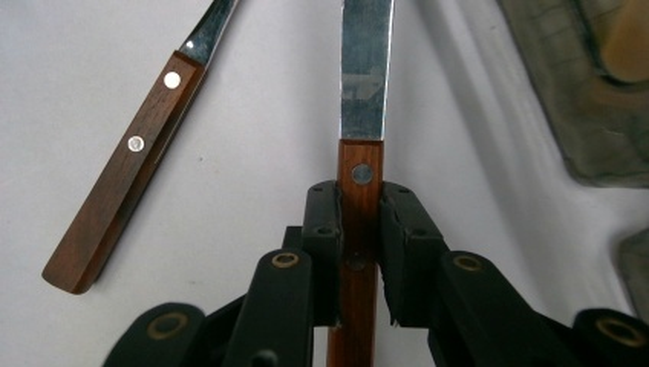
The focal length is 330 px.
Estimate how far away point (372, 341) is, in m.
0.090
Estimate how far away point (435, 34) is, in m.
0.129
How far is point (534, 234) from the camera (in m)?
0.129
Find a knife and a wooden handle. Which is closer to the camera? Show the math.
Knife: pixel (358, 113), depth ≈ 8.3 cm
Wooden handle: pixel (80, 256), depth ≈ 11.9 cm
Compare the depths: 8.3 < 11.9
Closer to the camera: knife
